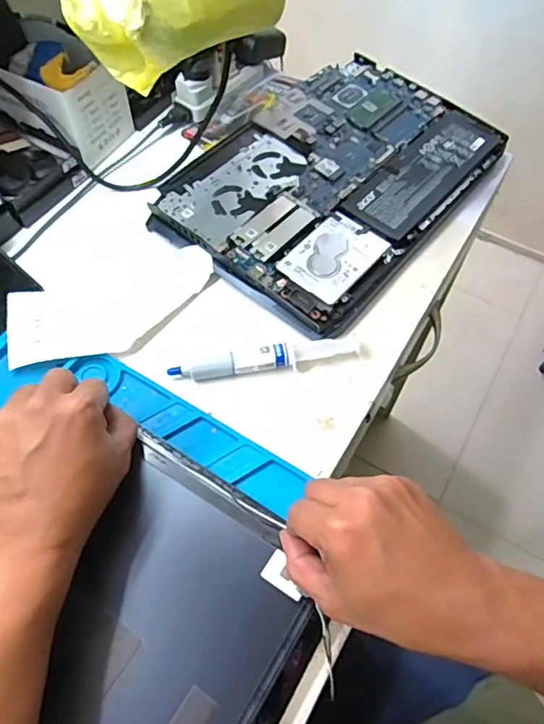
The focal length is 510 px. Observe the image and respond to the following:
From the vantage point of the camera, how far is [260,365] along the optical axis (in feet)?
1.484

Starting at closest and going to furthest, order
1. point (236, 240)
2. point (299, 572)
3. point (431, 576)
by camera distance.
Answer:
1. point (431, 576)
2. point (299, 572)
3. point (236, 240)

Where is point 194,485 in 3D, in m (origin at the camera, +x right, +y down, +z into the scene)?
(-0.061, 0.097, 0.402)

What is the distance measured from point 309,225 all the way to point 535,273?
121.9 centimetres

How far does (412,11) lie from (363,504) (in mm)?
1453

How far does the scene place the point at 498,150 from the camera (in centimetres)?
60.2

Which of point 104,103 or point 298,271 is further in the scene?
point 104,103

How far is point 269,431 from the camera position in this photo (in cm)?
44.2

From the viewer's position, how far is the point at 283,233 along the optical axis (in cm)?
51.5

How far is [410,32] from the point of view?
134.3cm

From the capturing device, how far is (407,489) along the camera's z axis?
12.52 inches

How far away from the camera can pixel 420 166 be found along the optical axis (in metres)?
0.571

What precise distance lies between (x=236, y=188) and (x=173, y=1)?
228 mm

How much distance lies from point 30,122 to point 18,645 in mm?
558

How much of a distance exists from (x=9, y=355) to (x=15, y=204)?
0.595ft

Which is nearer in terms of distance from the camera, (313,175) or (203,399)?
(203,399)

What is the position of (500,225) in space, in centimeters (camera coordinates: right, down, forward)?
(68.3, -40.8, 152.3)

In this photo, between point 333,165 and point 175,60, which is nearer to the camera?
point 175,60

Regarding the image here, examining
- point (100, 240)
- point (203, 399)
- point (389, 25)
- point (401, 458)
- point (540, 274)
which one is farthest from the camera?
point (540, 274)

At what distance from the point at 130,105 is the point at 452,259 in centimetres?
42.5

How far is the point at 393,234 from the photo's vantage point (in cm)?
51.8

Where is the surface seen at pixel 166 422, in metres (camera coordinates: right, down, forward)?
(-0.089, 0.051, 0.432)

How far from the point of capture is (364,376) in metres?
0.463
